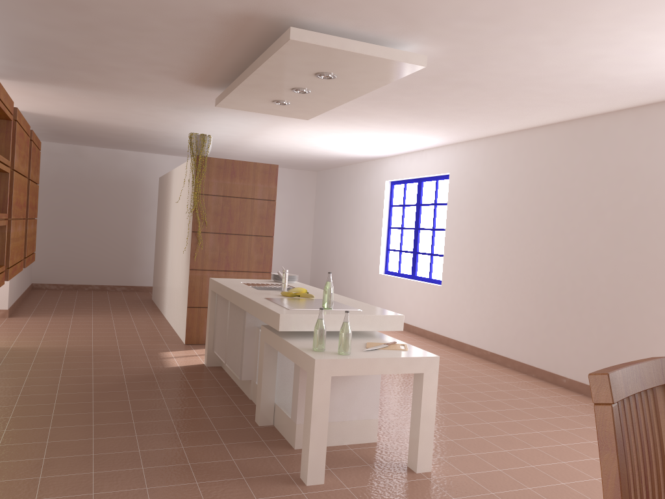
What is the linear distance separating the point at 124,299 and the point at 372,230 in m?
4.11

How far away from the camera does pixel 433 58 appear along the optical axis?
3.87 metres

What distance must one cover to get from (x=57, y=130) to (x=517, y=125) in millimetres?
6419

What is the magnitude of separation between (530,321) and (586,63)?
2824 millimetres

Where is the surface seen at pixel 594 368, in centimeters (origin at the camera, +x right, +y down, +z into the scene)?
(229, 104, 504)

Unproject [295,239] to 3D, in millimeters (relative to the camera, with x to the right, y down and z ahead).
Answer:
(-745, -201, 11490)

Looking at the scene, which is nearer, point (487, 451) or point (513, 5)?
point (513, 5)

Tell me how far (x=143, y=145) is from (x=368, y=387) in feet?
23.3

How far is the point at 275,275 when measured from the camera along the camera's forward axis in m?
5.34

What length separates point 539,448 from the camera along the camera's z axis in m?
3.68

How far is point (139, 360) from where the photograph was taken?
17.3 ft

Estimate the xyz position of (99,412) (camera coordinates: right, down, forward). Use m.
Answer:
(-1.53, 1.08, 3.79)

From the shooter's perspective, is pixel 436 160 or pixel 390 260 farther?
pixel 390 260

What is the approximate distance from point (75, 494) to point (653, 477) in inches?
96.9

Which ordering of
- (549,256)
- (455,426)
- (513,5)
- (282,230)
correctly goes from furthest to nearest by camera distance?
(282,230) → (549,256) → (455,426) → (513,5)

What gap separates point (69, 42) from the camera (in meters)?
4.06

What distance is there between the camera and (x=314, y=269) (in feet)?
37.5

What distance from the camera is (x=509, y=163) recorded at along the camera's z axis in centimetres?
622

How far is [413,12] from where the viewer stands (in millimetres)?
3105

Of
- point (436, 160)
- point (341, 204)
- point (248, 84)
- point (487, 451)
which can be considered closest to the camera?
point (487, 451)

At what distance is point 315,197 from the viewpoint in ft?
38.0

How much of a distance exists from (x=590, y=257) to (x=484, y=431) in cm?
211

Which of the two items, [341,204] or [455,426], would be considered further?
[341,204]
